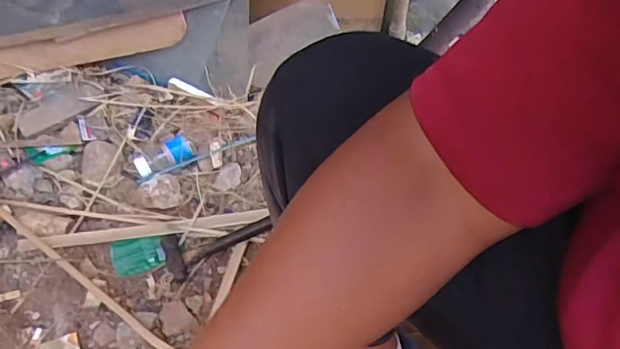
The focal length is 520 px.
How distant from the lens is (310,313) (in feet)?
0.94

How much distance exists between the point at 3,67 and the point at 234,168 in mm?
435

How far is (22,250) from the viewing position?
0.77 meters

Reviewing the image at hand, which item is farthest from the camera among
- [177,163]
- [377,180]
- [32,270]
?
[177,163]

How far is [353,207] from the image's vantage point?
27.6 centimetres

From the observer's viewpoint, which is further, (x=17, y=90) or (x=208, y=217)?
(x=17, y=90)

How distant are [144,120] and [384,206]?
0.71m

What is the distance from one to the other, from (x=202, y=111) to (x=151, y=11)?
7.06 inches

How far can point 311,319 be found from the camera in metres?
0.29

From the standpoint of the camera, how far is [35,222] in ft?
2.61

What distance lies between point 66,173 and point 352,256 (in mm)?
702

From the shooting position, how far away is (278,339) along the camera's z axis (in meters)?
0.29

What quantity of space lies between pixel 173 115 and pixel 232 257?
0.922 ft

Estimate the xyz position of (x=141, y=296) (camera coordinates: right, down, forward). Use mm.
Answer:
(-238, 173, 748)

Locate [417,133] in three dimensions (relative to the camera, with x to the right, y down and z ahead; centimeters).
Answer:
(5.8, -2.2, 27.8)

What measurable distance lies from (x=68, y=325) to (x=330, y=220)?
22.50 inches

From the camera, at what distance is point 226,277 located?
2.525ft

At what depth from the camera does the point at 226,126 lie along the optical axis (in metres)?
0.90

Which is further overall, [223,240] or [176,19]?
[176,19]

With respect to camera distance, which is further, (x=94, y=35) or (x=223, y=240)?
(x=94, y=35)

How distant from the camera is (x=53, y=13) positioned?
82.1 cm

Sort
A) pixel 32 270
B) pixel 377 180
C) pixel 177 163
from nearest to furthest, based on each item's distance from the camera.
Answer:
pixel 377 180 → pixel 32 270 → pixel 177 163

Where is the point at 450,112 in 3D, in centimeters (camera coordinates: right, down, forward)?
(7.5, -3.3, 27.2)
